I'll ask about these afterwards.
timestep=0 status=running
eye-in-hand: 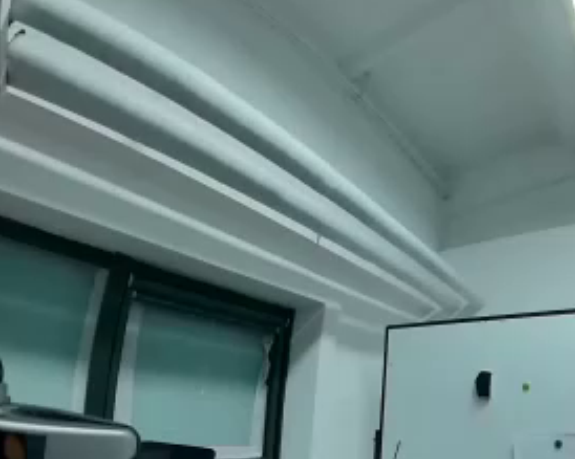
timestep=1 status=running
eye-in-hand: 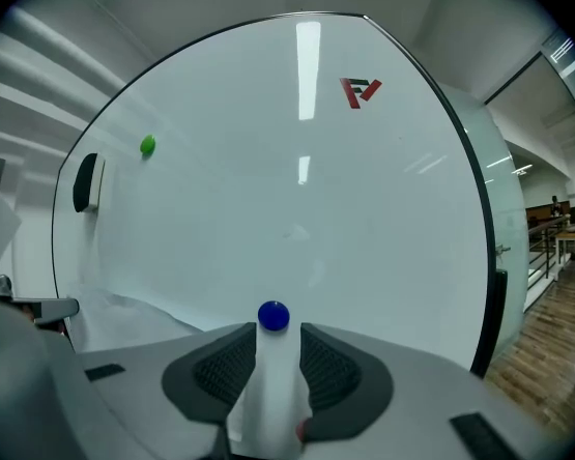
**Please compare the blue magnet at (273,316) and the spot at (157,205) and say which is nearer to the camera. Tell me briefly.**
Should be the blue magnet at (273,316).

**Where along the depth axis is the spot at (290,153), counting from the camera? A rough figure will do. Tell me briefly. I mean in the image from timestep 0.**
Maybe 106 centimeters.

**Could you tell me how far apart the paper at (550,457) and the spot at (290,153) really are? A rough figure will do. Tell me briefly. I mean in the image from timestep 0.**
roughly 147 centimeters

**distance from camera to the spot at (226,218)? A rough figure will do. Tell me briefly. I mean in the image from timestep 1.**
15 centimeters or so.

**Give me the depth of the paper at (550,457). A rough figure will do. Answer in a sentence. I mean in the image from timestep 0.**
The camera is 69 centimeters from the paper at (550,457).

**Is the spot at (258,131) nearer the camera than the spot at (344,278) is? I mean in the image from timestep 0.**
Yes

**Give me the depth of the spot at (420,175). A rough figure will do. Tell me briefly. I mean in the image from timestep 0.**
Approximately 260 centimeters.

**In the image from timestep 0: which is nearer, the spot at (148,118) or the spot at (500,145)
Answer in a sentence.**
The spot at (148,118) sits closer.

